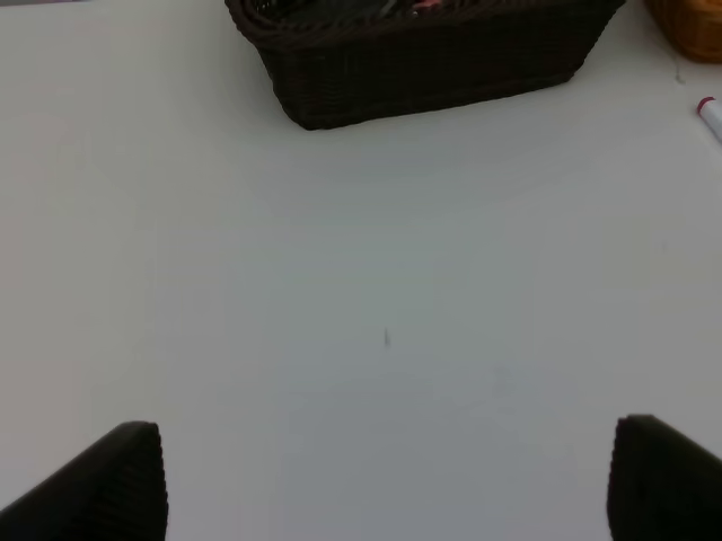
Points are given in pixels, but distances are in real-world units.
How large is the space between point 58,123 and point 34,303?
0.168 metres

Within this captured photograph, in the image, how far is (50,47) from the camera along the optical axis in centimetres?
57.7

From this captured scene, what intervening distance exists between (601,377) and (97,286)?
306 millimetres

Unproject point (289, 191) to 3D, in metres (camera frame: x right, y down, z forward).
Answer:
(-0.054, -0.059, 0.479)

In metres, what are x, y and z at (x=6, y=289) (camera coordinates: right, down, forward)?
(-0.222, 0.009, 0.424)

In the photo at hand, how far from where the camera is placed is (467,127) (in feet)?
1.711

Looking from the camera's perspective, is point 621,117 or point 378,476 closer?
point 378,476

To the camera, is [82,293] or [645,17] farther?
[645,17]

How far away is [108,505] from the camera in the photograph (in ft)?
0.328

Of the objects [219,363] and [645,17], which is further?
[645,17]

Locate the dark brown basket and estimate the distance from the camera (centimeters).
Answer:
[429, 62], 47.6 centimeters

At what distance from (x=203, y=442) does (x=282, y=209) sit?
0.172 meters

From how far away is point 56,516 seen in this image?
8.8 cm

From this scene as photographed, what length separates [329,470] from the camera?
0.356 metres

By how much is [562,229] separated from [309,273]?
171 mm

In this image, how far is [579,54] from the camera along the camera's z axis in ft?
1.676

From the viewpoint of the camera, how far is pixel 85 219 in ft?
1.510

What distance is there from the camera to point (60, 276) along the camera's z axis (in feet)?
1.413
